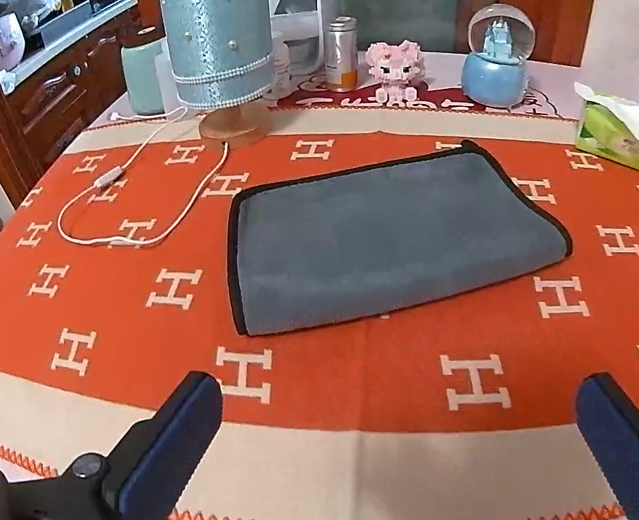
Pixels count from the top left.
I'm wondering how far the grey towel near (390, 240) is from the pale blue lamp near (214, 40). Approximately 294 mm
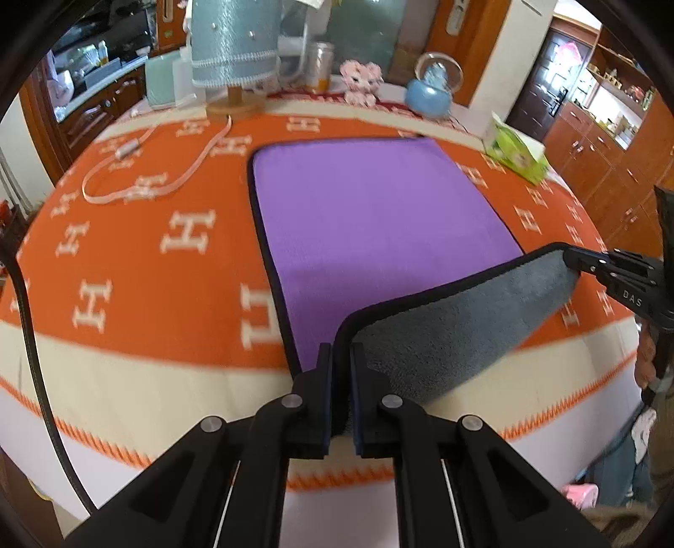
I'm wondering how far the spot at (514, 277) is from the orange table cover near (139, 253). Approximately 319 mm
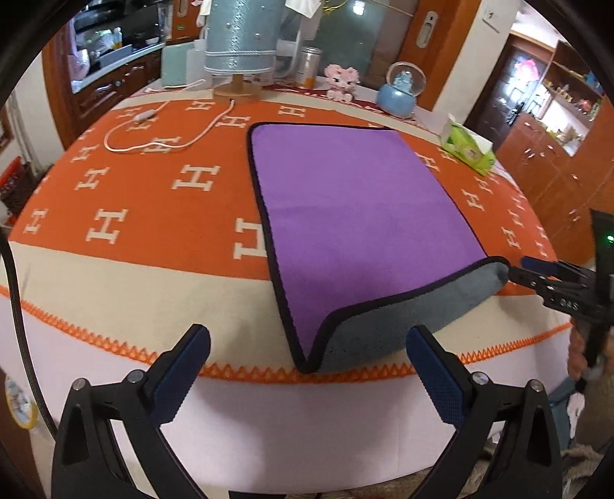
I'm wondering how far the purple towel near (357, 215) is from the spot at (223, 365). Approximately 191 mm
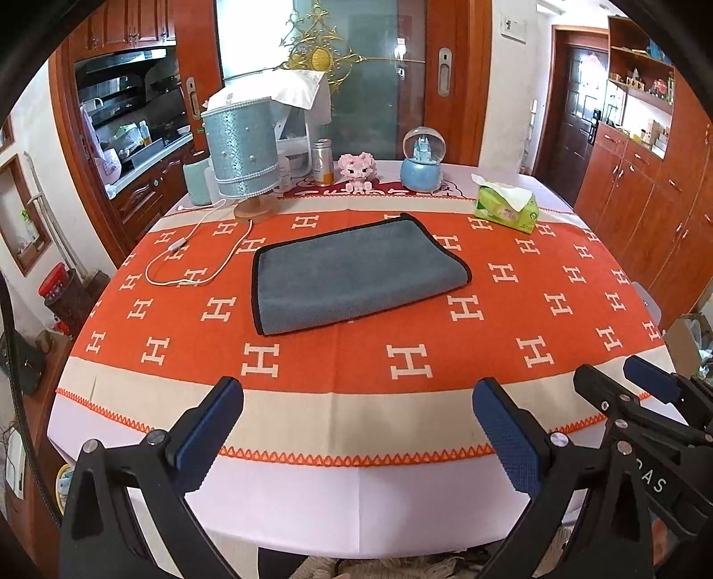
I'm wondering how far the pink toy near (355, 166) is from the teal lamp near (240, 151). Approximately 261 mm
